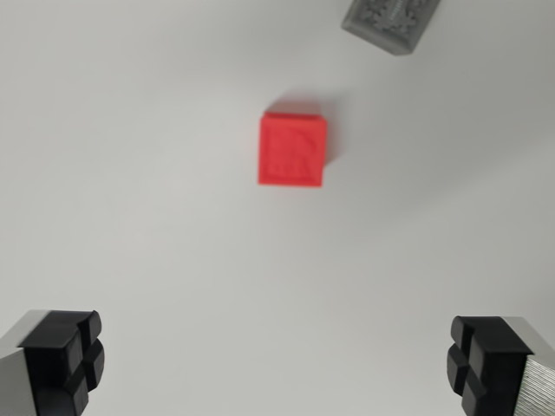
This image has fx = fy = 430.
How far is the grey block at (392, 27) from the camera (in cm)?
33.6
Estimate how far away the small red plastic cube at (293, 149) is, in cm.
35.7
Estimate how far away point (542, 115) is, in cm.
39.0
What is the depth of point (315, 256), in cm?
43.2
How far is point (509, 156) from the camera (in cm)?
40.1
